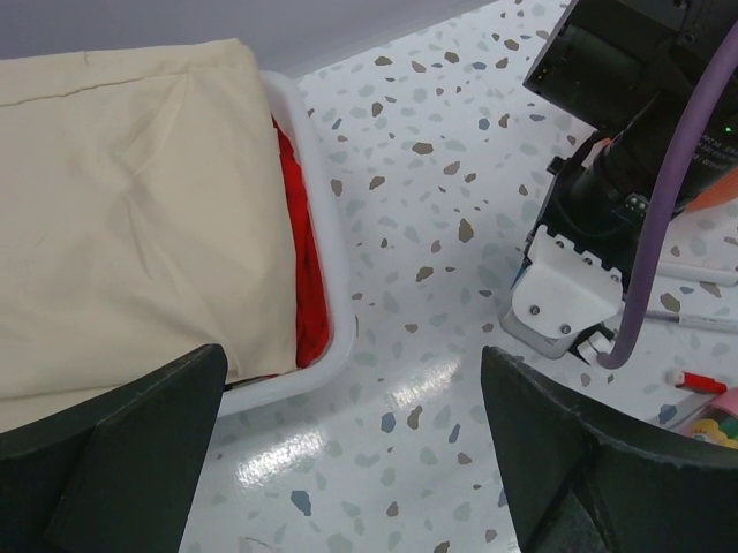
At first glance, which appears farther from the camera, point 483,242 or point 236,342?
point 483,242

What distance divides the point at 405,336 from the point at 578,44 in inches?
9.82

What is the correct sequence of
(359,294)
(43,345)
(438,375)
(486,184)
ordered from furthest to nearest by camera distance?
(486,184) > (359,294) > (438,375) > (43,345)

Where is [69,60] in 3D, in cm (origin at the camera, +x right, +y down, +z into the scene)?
(-22.3, -16.0, 32.3)

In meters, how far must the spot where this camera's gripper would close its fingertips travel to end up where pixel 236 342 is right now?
0.137

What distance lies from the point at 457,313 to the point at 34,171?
1.057ft

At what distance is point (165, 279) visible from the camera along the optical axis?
10.13 inches

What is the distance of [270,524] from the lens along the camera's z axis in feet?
1.113

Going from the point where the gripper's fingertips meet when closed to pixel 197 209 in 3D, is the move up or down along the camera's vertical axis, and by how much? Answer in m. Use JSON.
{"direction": "up", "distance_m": 0.070}

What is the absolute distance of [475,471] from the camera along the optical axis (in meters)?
0.348

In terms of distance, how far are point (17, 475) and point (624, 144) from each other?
0.903 feet

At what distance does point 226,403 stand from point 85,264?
0.374 ft

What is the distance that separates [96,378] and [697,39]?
34.4 centimetres

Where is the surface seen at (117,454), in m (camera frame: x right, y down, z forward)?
(-0.049, 0.033, 0.085)

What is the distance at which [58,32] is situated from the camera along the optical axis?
0.385 meters

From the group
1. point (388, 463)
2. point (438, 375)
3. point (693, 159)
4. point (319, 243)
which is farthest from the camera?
point (438, 375)

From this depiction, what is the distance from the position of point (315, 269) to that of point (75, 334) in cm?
15.0

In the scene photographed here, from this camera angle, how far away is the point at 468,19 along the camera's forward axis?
52.6cm

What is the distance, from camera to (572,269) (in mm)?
255

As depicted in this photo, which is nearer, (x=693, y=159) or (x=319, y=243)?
(x=693, y=159)

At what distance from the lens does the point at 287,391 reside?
0.897 feet

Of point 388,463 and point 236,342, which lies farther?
point 388,463

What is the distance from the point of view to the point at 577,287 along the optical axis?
0.801ft

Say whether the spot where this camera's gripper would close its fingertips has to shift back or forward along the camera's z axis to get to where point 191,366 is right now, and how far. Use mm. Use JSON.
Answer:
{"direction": "back", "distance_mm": 28}

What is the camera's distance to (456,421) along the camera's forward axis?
1.189 ft

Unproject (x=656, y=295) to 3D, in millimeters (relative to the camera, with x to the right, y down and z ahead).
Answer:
(249, 14, 395)

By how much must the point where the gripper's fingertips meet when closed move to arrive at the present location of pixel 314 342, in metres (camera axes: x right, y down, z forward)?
(-0.035, 0.019, 0.166)
